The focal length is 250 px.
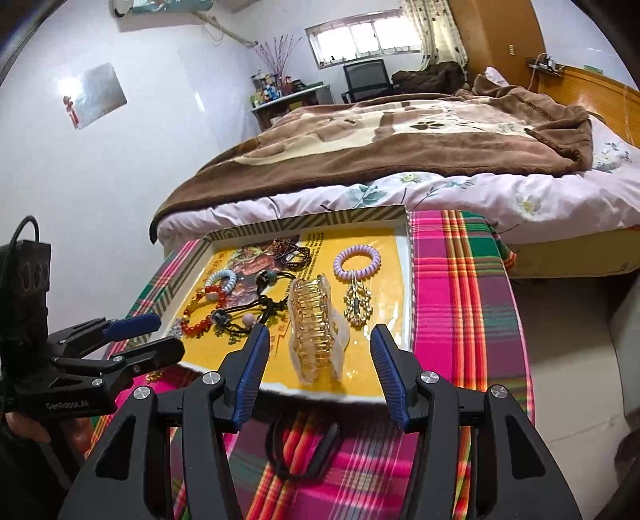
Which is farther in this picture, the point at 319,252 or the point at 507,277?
the point at 319,252

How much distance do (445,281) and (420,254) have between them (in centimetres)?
4.9

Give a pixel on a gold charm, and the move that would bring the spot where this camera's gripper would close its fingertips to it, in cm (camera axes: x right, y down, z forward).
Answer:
(356, 307), offset (3.5, 0.0, 10.2)

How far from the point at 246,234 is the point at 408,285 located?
26.2cm

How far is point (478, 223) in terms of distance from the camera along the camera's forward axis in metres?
0.27

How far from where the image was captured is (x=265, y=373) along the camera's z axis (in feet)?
0.70

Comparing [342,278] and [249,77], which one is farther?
[249,77]

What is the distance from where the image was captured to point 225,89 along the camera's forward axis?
68.11 inches

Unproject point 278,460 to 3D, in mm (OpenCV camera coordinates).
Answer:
(-30, 144, 143)

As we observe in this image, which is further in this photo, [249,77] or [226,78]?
[249,77]

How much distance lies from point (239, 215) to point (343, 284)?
18.48 inches

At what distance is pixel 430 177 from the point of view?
47.1cm

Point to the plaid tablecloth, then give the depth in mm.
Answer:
(460, 305), 202 mm

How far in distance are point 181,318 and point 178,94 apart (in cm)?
192.5

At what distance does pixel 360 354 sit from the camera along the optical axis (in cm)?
20.1

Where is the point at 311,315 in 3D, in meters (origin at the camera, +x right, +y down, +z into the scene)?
(-0.005, 0.035, 0.185)

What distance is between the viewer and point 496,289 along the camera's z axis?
0.20 metres

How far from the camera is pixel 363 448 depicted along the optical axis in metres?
0.14

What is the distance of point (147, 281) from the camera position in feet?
4.14

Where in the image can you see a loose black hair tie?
[300,456]
